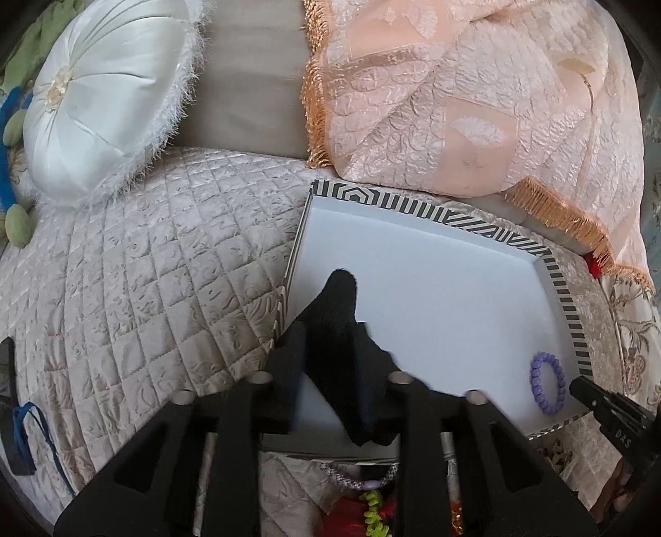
Prompt: The surface at [265, 124] is how far from the camera?
[a] 32.6 cm
[b] 16.1 cm
Response: [a]

Prompt: The surface at [468, 455] is how far from the camera?
[a] 5.1 cm
[b] 2.9 cm
Response: [a]

Prompt: The surface at [372, 369] is how far from the camera?
[a] 5.2 cm
[b] 8.7 cm
Response: [b]

Prompt: The surface at [330, 464] is how far from the camera?
[a] 26.0 cm
[b] 13.1 cm
[c] 51.3 cm
Response: [b]

Prompt: The surface at [326, 75] is how far from the camera?
[a] 45.1 cm
[b] 21.8 cm
[c] 65.0 cm
[d] 31.4 cm
Response: [b]

Prompt: The surface at [163, 118] is how far from the camera?
[a] 20.5 cm
[b] 86.1 cm
[c] 42.0 cm
Response: [a]

Prompt: Checking: how far is the surface at [286, 259] from my camera right now?
[a] 44.0 cm
[b] 11.4 cm
[c] 5.8 cm
[d] 22.4 cm
Response: [d]

Prompt: Calculate the distance from the surface at [372, 369] to the surface at [286, 259].
[a] 15.3 cm
[b] 28.3 cm
Response: [a]

